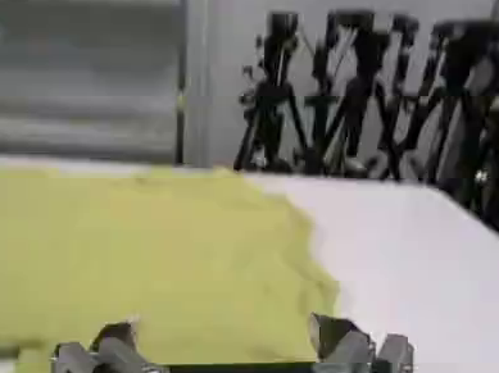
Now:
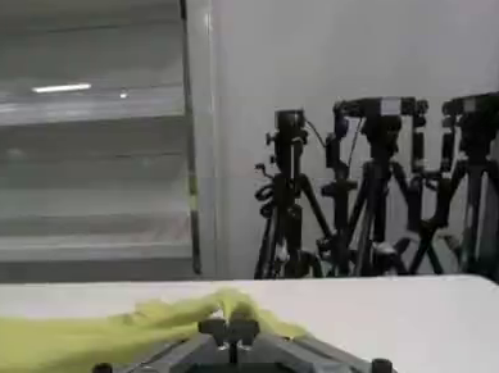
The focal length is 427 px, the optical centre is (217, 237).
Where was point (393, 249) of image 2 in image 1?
[362, 165]
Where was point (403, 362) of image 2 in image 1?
[358, 241]
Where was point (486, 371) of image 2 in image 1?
[422, 253]
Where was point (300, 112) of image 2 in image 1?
[295, 15]
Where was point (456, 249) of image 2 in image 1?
[419, 171]
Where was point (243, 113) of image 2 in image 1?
[235, 11]
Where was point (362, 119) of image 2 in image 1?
[354, 31]
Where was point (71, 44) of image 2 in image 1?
out of view
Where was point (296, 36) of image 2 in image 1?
out of view
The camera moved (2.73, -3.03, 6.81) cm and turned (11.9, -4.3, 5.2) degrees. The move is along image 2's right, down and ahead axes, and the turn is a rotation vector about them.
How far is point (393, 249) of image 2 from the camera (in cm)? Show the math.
Match in image 1: (362, 165)
Lens distortion: small
With the camera's turn undone = (362, 165) rotated by (-11.9, 4.3, -5.2) degrees = (393, 239)
Shift in y = 239 - 249 = -10 px
Pixels from centre = 239 - 237 = 2 px
Depth = (focal length * move down - pixels from centre * move ahead) / shift = (427 * (-3.03) - 2 * 6.81) / (-10) = (-1293.81 - 13.62) / (-10) = -1307.43 / (-10) = 130.7 cm
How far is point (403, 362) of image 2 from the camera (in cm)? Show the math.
Match in image 1: (358, 241)
Lens distortion: small
With the camera's turn undone = (358, 241) rotated by (-11.9, 4.3, -5.2) degrees = (402, 317)
Shift in y = 317 - 362 = -45 px
Pixels from centre = 317 - 237 = 80 px
Depth = (focal length * move down - pixels from centre * move ahead) / shift = (427 * (-3.03) - 80 * 6.81) / (-45) = (-1293.81 - 544.8) / (-45) = -1838.61 / (-45) = 40.9 cm
